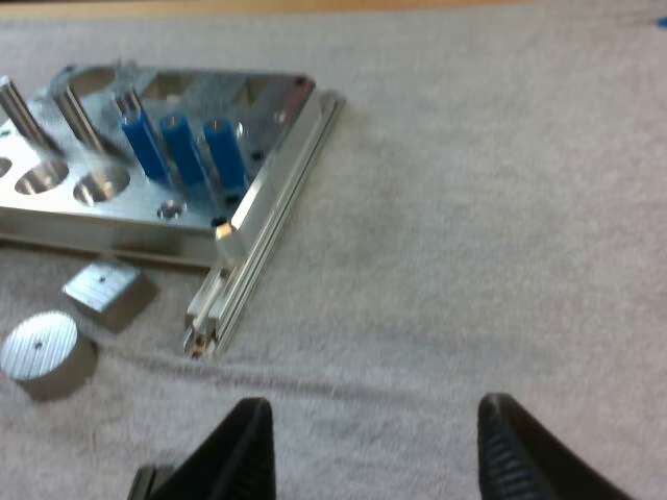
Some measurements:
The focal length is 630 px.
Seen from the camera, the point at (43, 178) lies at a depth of 461mm.
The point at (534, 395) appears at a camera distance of 352mm.
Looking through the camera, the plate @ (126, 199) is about 433mm away.
